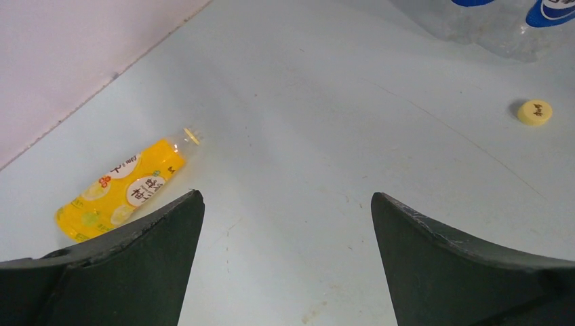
Question: Scanning upward from the bottom edge of the image, which of the yellow-orange bottle at (x=102, y=207) or the yellow cap at (x=536, y=111) do you hit first?
Answer: The yellow-orange bottle.

Question: To bring the yellow-orange bottle at (x=102, y=207) and the gripper together by moving only the yellow-orange bottle at (x=102, y=207), which way should it go in the camera view: left or right?
Answer: Right.

Question: Would shifting the yellow cap at (x=536, y=111) a little to the left in the picture bring it closer to the yellow-orange bottle at (x=102, y=207) there?
Answer: Yes.

